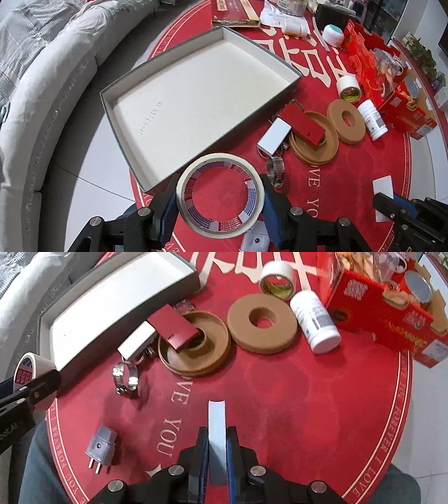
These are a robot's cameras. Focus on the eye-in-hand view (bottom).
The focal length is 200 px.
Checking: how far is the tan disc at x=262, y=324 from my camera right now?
23.1 cm
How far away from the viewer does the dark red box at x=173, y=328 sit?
20.9 cm
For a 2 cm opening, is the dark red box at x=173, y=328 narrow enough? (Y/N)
N
